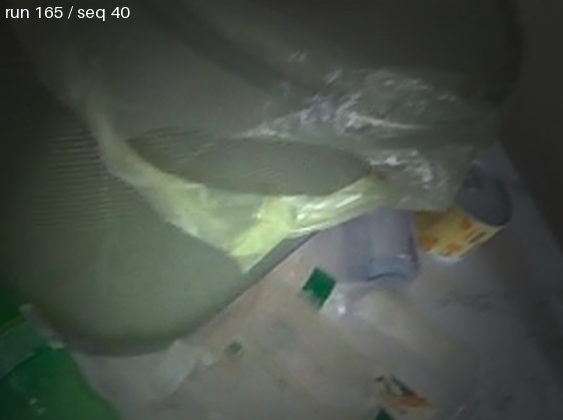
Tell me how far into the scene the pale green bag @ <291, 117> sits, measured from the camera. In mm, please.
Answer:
298
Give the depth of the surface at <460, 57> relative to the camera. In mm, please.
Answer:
423
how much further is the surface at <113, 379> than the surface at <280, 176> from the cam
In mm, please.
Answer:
171
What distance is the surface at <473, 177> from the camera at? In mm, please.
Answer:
725
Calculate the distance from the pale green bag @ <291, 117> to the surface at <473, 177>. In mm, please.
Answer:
457
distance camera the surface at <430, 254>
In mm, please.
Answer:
735
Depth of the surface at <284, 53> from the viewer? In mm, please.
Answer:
286
